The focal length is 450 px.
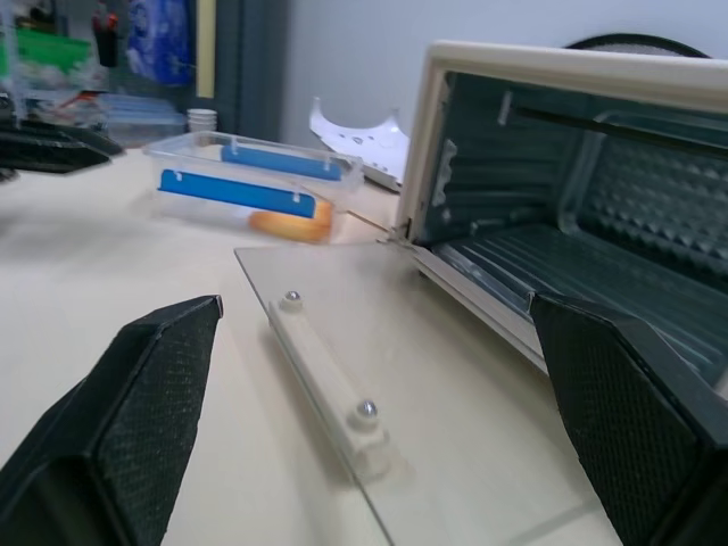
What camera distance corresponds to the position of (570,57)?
0.237 m

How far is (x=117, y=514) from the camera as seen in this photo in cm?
5.8

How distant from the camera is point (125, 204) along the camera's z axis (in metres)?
0.483

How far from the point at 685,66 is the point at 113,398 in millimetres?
246

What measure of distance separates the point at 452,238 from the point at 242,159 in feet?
0.926

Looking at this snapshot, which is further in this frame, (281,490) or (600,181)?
(600,181)

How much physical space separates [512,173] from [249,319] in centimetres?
26.9

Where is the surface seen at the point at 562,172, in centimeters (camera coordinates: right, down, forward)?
(20.3, -9.8, 44.4)

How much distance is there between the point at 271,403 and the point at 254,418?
13 mm

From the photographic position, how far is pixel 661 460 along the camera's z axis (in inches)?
2.38

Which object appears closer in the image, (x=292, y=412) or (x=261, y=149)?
(x=292, y=412)

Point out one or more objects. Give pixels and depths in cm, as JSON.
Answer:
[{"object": "container", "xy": [245, 182], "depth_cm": 41.4}, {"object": "door", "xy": [340, 374], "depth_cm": 23.4}]

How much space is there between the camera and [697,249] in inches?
15.11

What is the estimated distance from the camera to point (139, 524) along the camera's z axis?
0.062 m

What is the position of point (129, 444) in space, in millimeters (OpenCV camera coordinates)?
(-31, 24, 61)

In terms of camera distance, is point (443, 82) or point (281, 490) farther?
point (443, 82)

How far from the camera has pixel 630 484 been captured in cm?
6.6

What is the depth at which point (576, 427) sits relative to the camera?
0.082m
